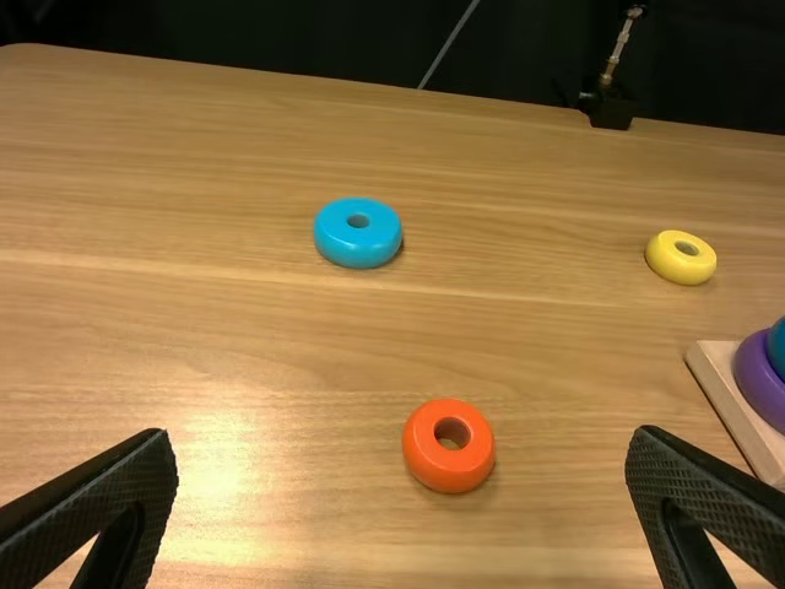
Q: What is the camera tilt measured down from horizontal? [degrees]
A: around 43 degrees
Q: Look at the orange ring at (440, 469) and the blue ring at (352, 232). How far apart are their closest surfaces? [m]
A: around 0.12 metres
